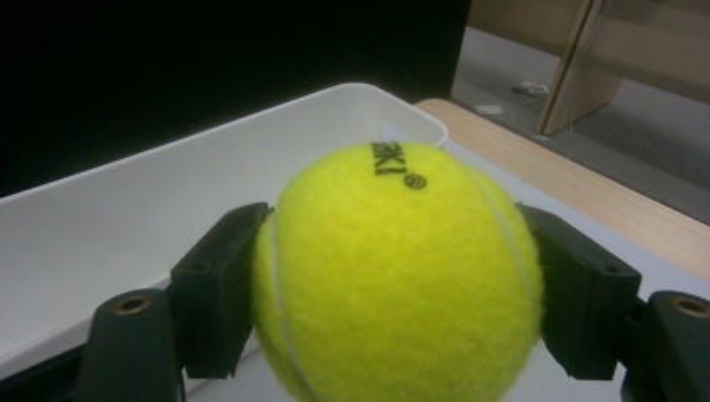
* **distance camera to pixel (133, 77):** 35 inches
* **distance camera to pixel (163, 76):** 37 inches
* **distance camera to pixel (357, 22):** 48 inches
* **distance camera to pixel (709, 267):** 11 inches
